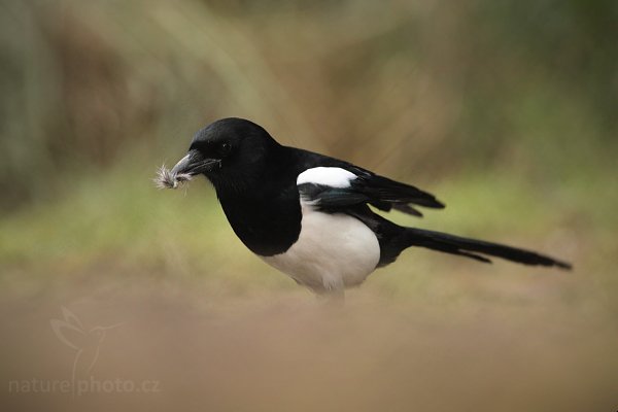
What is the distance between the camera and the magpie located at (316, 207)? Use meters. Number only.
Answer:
1.24
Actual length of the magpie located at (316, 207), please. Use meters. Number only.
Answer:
0.42
